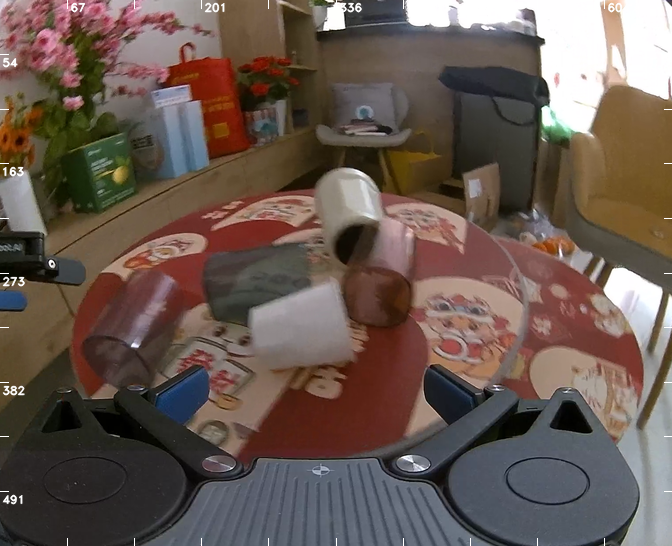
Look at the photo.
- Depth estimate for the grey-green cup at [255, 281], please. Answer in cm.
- 26.4 centimetres
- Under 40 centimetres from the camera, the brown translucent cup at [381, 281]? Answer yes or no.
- yes
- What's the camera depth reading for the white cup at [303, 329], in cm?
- 21.5 centimetres
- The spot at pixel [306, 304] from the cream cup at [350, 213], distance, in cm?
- 14.8 centimetres
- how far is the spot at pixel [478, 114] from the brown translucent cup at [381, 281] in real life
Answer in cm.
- 153.2 centimetres
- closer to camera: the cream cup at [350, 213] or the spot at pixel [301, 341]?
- the spot at pixel [301, 341]
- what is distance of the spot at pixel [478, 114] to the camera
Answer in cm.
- 138.2 centimetres
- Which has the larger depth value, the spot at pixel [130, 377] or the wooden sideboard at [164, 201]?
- the wooden sideboard at [164, 201]
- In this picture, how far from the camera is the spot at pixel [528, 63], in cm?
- 129.7 centimetres
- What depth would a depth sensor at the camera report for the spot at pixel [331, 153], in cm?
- 199.3 centimetres
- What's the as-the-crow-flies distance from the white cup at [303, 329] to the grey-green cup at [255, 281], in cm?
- 7.3 centimetres
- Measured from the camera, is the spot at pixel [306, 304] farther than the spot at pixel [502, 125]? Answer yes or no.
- no
